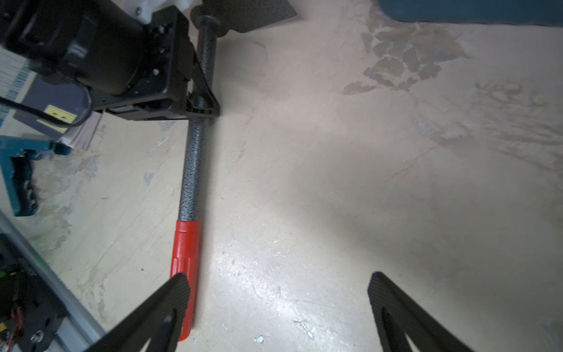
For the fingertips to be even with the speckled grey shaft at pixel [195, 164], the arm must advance 14 cm.
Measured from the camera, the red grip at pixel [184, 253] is 21 cm away.
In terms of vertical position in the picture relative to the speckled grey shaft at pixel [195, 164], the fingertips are further down.
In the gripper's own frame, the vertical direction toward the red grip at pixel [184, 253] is down.
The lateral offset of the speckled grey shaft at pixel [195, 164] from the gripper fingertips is 10 cm to the left.
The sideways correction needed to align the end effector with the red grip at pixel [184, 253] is 10 cm to the left.
